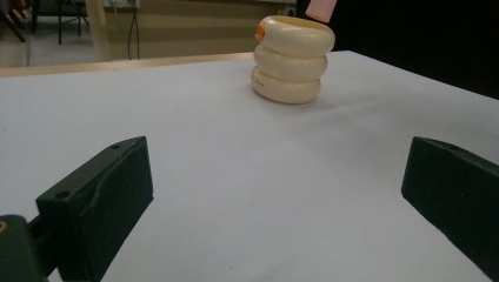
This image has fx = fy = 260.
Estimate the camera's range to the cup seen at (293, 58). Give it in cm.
32.0 centimeters
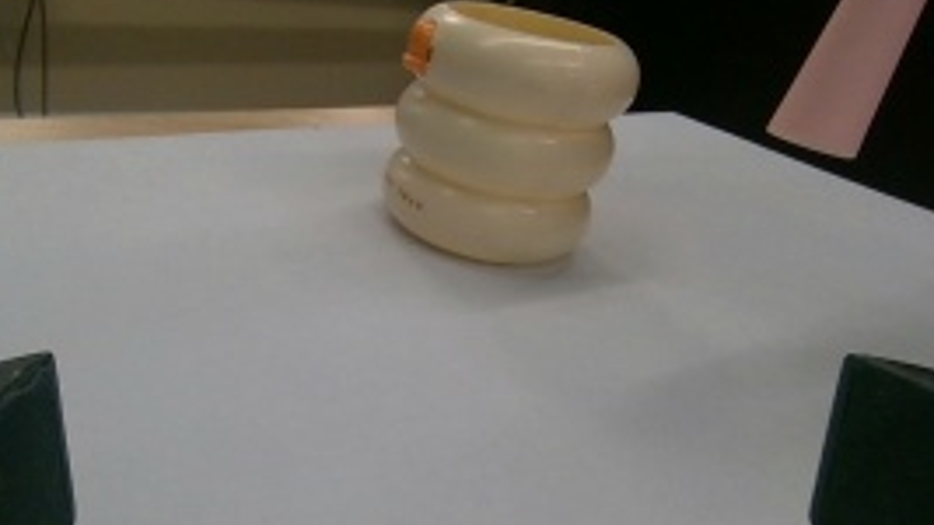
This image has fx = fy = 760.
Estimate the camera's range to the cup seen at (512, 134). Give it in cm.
32.1 centimeters
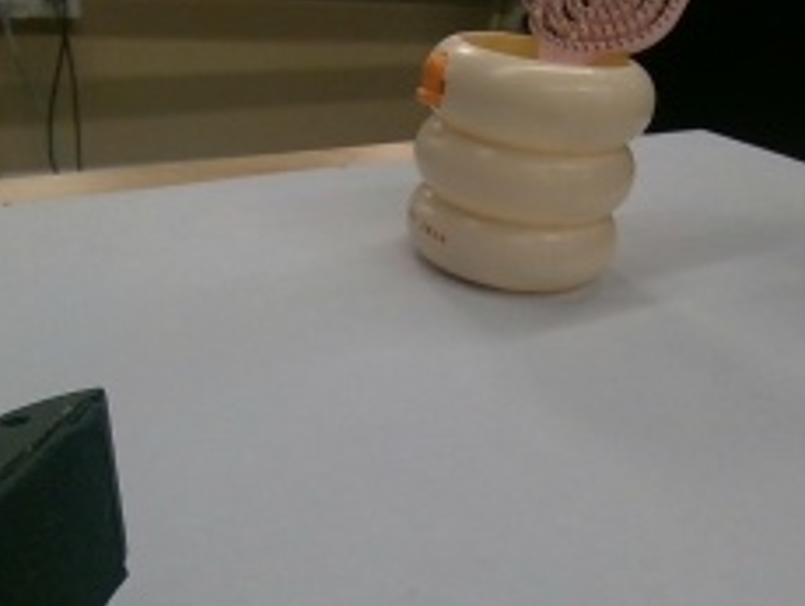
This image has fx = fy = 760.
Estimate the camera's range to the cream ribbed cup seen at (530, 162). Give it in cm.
32.0 centimeters
